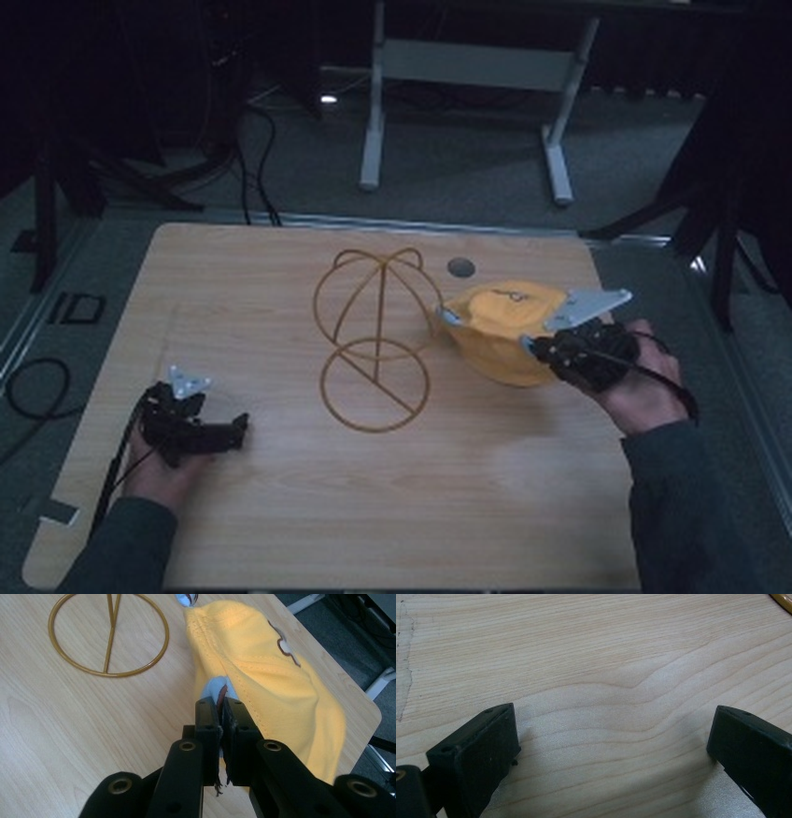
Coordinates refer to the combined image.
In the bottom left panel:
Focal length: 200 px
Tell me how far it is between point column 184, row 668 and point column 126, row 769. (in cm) They're about 15.8 cm apart.
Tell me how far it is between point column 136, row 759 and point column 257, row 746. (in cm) They're about 20.3 cm apart.
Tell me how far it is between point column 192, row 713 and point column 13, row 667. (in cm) They're about 22.5 cm apart.
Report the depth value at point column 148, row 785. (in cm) Roughly 6.4 cm.
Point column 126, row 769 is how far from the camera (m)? 0.239 m or so.
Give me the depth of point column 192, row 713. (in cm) That's 28.4 cm.
